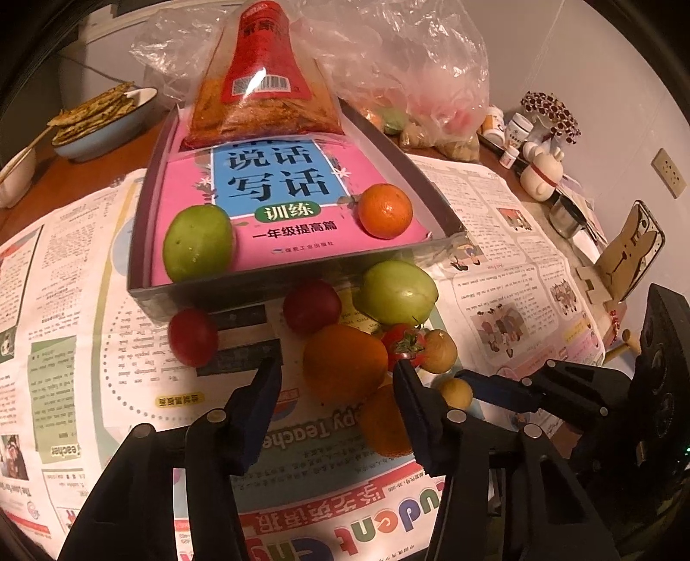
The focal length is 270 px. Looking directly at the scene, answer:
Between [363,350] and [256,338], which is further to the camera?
[256,338]

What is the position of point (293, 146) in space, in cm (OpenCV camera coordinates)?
(-5.0, -16.0, 25.0)

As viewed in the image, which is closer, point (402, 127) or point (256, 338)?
point (256, 338)

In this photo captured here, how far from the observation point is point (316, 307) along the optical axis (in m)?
0.140

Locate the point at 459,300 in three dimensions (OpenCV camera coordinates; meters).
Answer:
(0.097, 0.004, 0.199)

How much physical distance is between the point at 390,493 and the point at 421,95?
16.20 inches

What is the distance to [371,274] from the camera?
152 millimetres

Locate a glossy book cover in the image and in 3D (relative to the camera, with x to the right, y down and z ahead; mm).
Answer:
(276, 203), at (-50, -72, 196)

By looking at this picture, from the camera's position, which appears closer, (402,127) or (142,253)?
(142,253)

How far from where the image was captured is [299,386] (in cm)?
14.1

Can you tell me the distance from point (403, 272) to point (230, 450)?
0.125m

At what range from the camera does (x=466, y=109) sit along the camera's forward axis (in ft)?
0.860

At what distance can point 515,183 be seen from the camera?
38.3 cm

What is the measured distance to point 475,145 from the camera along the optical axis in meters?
0.328

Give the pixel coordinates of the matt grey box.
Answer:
(242,294)

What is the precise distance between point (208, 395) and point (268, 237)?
11.0 cm

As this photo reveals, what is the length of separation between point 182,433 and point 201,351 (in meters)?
0.059

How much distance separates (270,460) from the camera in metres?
0.115

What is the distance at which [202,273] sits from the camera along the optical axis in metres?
0.122
